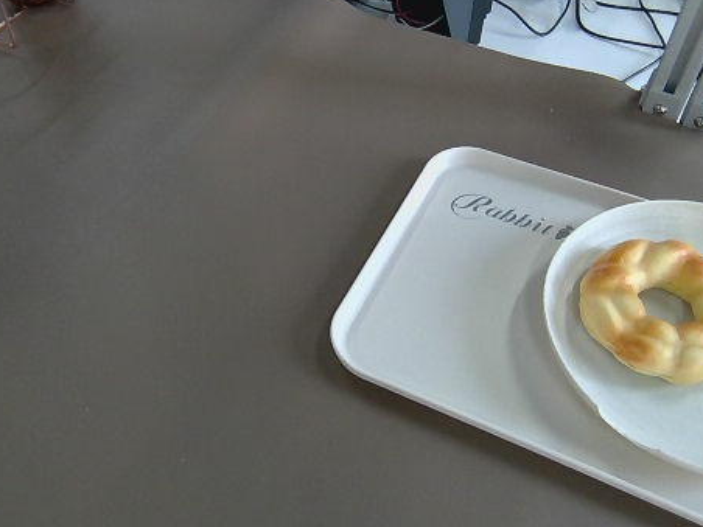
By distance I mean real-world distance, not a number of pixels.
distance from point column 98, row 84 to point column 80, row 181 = 4.8 in.
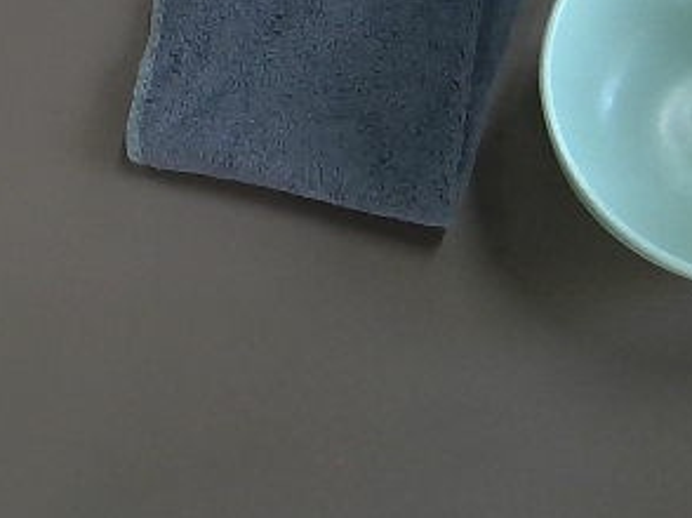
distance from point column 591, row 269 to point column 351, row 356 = 3.5 in.
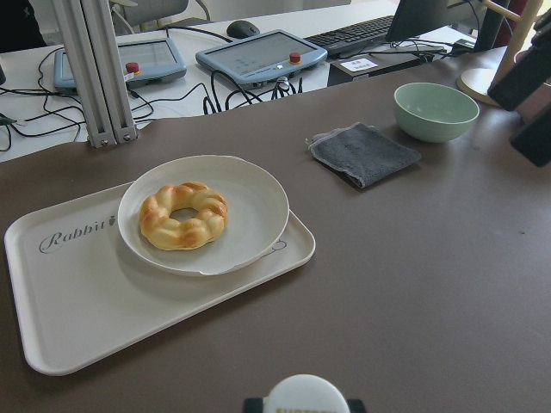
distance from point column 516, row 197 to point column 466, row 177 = 2.8 in.
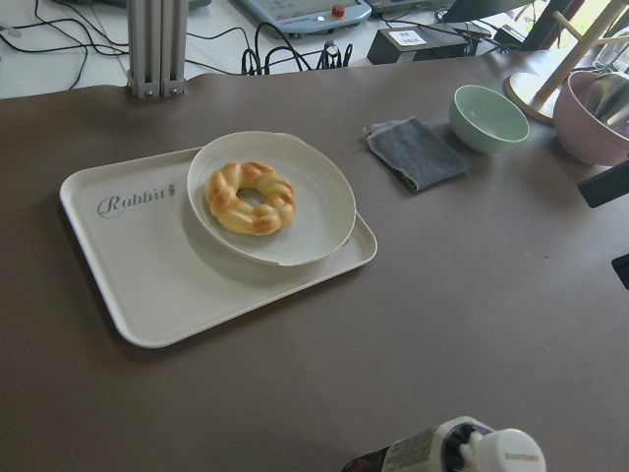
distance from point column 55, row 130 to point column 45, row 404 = 14.2 in.
